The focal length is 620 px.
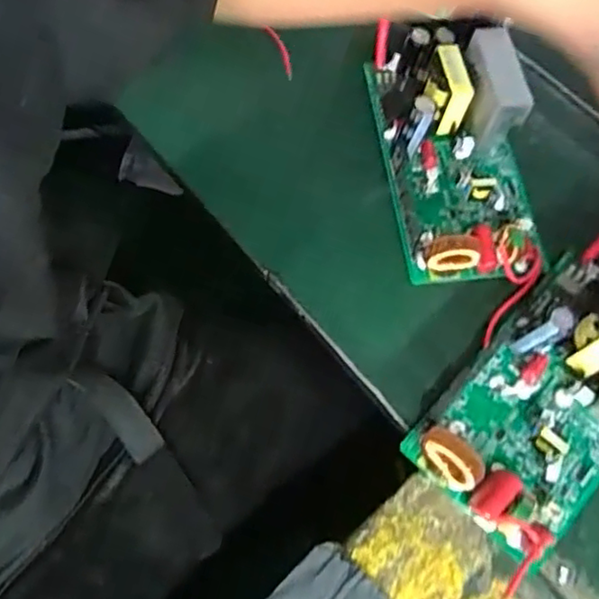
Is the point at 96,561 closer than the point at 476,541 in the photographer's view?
No

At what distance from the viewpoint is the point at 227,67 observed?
0.475 metres

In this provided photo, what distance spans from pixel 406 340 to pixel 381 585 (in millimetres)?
148

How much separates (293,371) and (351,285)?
0.329ft

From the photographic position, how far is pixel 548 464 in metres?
0.376

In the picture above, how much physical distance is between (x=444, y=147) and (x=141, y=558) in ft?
1.247

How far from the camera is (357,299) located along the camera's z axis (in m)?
0.451

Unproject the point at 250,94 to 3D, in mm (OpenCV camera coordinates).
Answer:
(-40, -167, 484)

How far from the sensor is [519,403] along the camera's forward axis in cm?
39.4

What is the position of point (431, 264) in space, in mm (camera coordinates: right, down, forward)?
(84, -25, 404)

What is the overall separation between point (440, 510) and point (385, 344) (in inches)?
4.24

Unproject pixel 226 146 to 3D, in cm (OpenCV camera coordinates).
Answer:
(-6.1, -12.8, 49.8)

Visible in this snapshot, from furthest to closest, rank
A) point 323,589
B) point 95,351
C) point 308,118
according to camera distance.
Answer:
point 308,118
point 95,351
point 323,589

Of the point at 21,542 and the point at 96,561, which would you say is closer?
the point at 21,542

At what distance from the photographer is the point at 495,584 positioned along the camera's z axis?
35.8 centimetres

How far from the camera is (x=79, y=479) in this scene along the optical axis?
0.417 metres

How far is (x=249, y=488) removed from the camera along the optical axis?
1.653 ft

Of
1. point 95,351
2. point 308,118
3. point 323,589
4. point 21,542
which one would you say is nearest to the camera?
point 323,589

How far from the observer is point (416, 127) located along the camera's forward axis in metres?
0.406

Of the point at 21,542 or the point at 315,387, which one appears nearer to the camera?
the point at 21,542

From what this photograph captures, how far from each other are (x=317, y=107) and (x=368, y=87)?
0.144 feet

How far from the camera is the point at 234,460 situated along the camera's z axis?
20.02 inches

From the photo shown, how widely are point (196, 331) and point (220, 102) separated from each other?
18.9 cm
